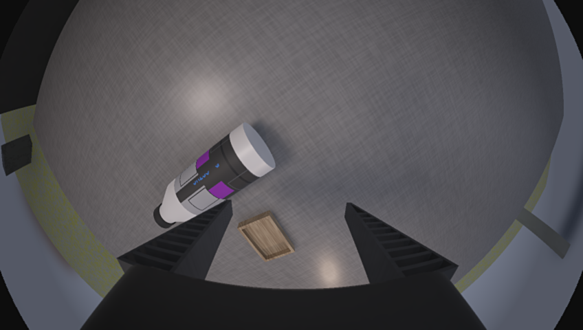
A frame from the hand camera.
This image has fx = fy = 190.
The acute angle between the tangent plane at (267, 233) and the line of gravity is 90°.
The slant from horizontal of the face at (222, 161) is 23°.
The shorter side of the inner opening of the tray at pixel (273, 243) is 3.9 cm.
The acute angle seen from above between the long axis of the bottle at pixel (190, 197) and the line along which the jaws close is 35°.
